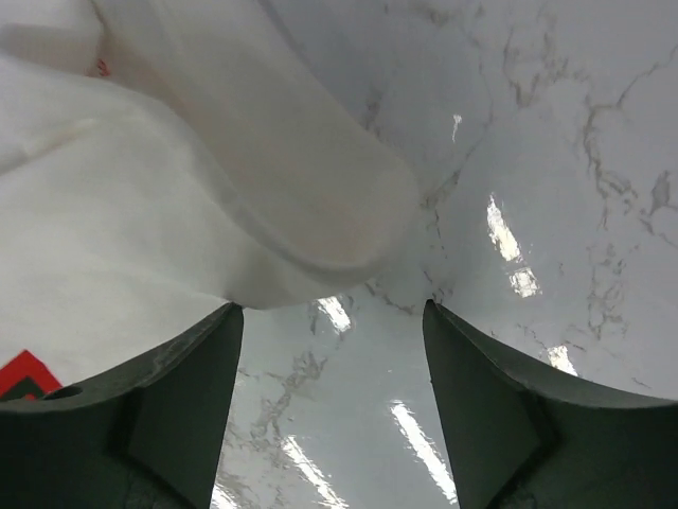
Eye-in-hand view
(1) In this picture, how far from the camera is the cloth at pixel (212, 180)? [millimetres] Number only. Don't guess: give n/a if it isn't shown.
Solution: 137
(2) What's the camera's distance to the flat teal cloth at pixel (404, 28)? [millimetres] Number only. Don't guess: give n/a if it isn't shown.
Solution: n/a
